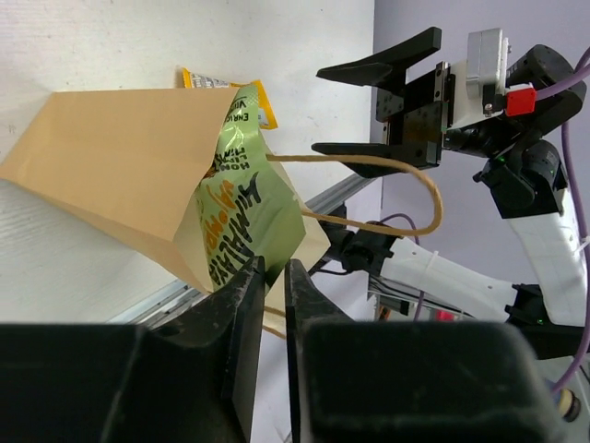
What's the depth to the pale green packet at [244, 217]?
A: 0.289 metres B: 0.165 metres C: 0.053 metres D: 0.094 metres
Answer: B: 0.165 metres
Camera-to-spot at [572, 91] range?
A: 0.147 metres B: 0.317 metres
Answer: B: 0.317 metres
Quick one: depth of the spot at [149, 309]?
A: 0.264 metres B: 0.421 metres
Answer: B: 0.421 metres
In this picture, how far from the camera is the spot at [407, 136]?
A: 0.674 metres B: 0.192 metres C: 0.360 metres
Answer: C: 0.360 metres
